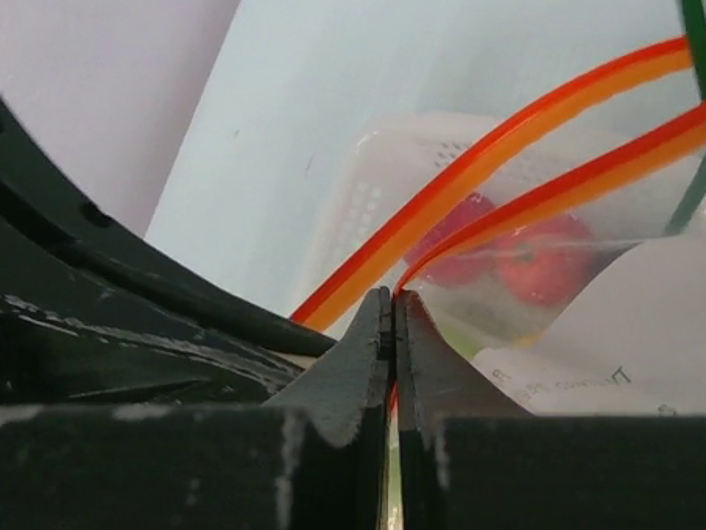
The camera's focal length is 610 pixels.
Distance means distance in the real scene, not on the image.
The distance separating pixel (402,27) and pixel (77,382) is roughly 53.2 cm.
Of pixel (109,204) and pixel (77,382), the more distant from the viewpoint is pixel (109,204).
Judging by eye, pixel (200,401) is 16.5 cm from the camera.
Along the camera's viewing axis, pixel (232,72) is 77.6 cm out.
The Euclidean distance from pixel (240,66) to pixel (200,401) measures 67.4 cm.
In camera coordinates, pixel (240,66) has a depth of 76.8 cm.
